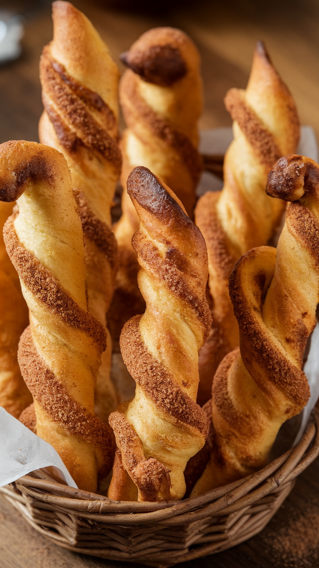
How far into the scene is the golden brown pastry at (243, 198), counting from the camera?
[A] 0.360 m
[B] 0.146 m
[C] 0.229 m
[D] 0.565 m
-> [A]
